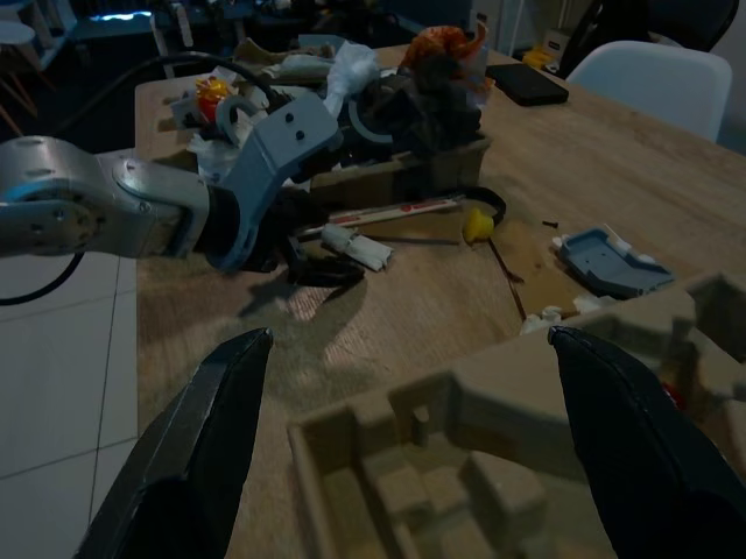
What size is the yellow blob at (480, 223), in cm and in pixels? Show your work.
Actual size: about 2.8 cm
Edge pixels: (474, 242), (485, 213)
Size in the image = sqrt((485 - 474)^2 + (242 - 213)^2) = 31 px
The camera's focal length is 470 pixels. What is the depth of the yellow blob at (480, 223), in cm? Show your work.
Depth = focal length * actual size / size in the image = 470 * 2.8 / 31 = 42.5 cm
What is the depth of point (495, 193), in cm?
47.2
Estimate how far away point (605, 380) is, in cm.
8.5
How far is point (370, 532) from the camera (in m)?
0.23
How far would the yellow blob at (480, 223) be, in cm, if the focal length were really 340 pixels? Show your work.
Depth = focal length * actual size / size in the image = 340 * 2.8 / 31 = 30.7 cm
